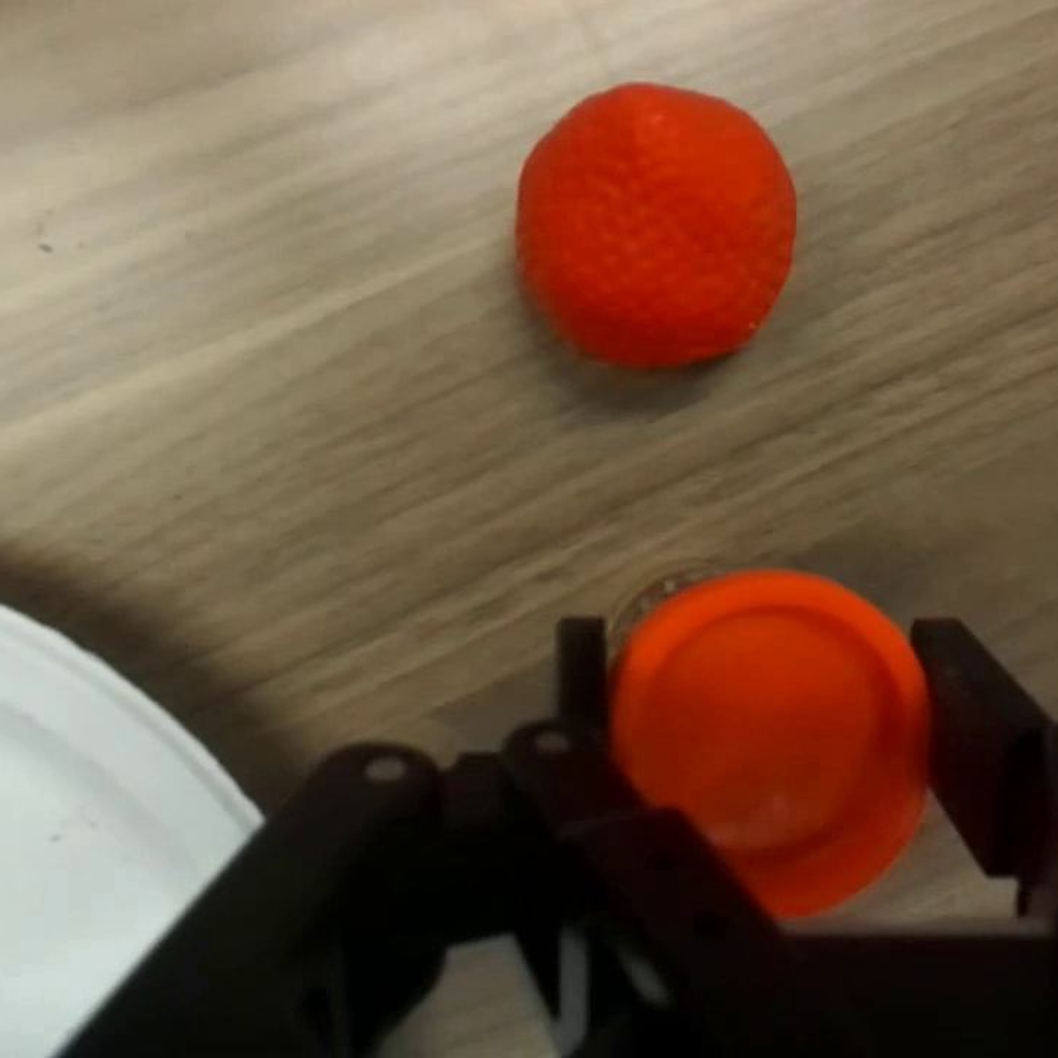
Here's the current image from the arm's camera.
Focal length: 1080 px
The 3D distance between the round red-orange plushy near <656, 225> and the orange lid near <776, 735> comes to 3.0 inches.
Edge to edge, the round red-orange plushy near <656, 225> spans 1.7 inches.
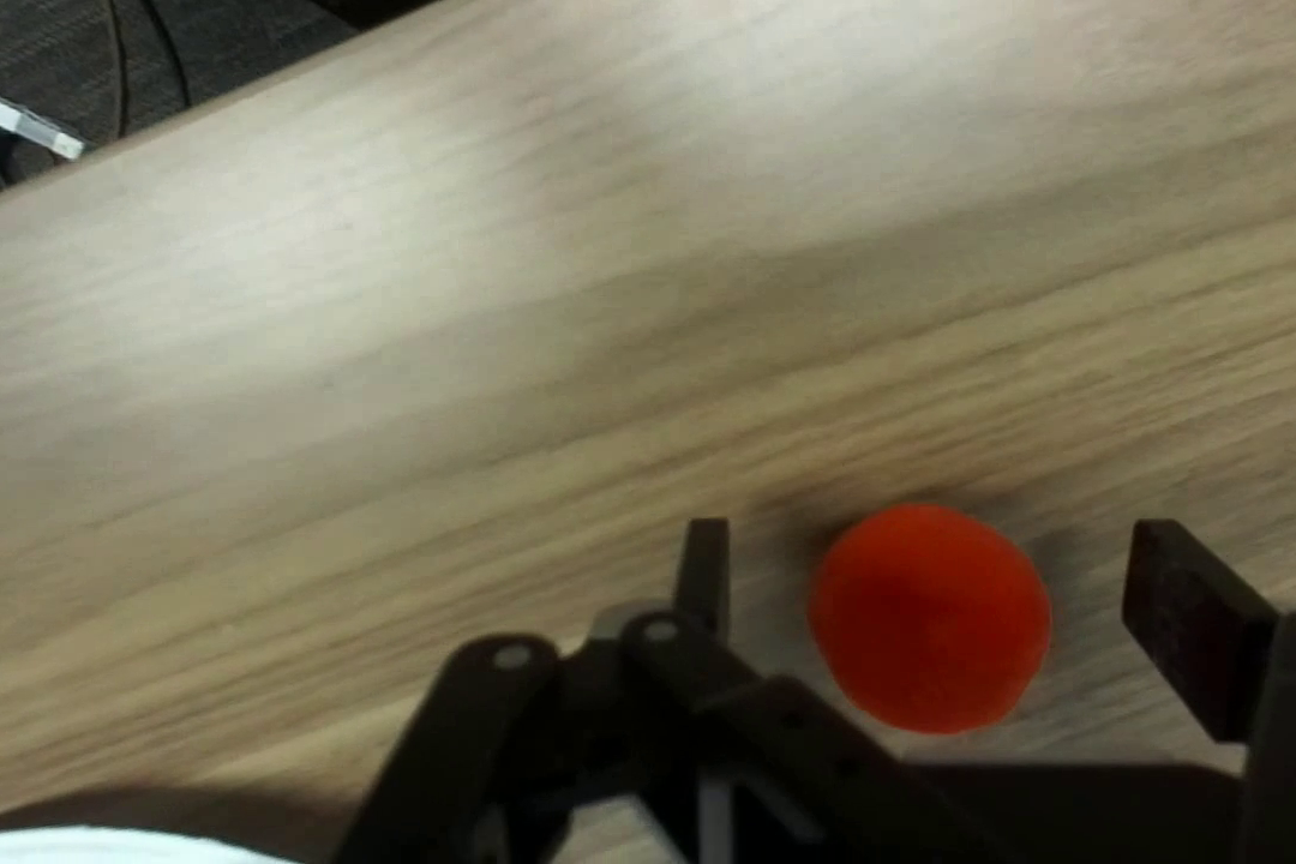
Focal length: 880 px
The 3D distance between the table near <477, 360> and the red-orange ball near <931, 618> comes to 4.1 inches.
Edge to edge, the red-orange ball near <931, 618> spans 1.7 inches.
